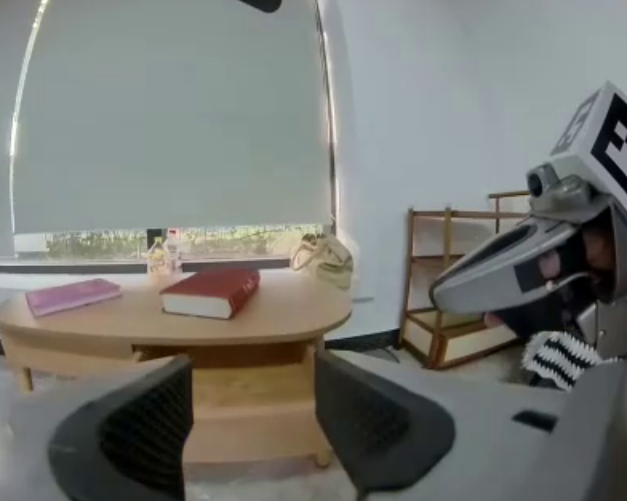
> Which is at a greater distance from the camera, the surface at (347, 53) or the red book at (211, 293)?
Looks like the surface at (347, 53).
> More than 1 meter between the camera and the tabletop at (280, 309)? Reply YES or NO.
NO.
